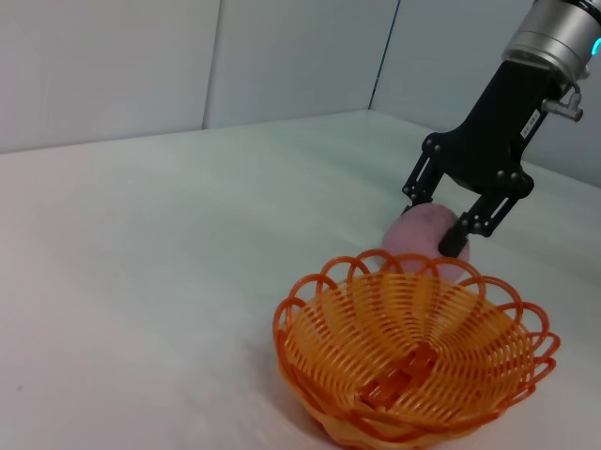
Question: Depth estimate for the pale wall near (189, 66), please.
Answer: approximately 0.588 metres

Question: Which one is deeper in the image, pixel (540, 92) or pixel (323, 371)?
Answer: pixel (540, 92)

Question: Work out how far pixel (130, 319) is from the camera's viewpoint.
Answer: approximately 0.311 metres

